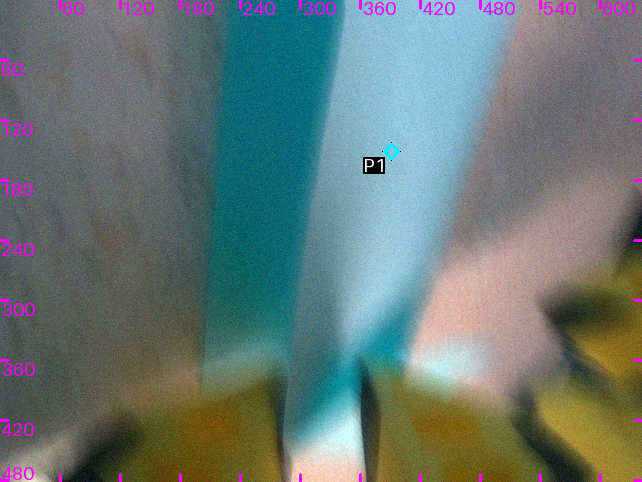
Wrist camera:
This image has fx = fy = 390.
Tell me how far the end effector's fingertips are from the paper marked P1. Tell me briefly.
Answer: Distance is 0.064 m.
